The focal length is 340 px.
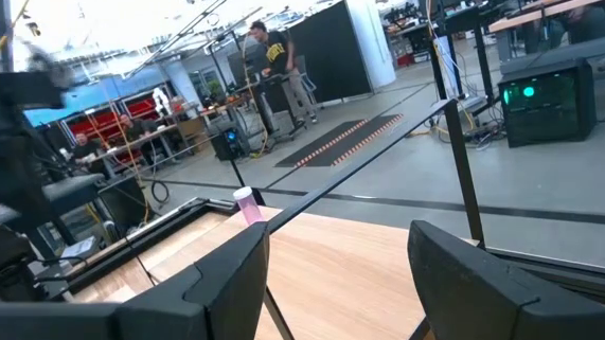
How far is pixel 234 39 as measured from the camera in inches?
182.28

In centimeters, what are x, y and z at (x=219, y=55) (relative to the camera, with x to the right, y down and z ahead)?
(-113.8, -157.3, 476.5)

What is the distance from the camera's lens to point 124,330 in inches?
1.45

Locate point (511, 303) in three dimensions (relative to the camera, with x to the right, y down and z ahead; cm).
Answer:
(3.6, 2.3, 5.8)

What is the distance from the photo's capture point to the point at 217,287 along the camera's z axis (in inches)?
2.53

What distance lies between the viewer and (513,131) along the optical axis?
232.6 centimetres

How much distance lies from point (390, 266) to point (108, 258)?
0.630m

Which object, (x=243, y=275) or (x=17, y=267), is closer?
(x=243, y=275)

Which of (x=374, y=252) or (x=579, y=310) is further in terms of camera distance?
(x=374, y=252)

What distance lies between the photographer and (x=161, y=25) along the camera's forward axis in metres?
4.387

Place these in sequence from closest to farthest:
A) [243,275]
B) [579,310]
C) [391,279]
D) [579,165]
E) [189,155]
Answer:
[579,310]
[243,275]
[391,279]
[579,165]
[189,155]

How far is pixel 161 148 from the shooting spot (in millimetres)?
4763

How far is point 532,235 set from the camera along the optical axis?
1515 millimetres

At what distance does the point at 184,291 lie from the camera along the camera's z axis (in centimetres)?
6.2

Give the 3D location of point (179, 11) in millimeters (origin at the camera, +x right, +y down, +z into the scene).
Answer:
(-1557, -2012, 4383)

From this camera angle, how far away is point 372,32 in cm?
458.8

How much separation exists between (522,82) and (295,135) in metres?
2.853

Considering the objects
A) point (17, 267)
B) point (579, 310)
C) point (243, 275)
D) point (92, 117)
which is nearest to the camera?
point (579, 310)

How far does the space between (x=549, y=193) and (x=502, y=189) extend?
0.772 feet

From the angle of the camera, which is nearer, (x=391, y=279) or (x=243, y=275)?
(x=243, y=275)

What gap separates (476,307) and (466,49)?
4.472 metres

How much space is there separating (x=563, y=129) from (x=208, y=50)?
13.697 feet

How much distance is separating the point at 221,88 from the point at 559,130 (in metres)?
3.896
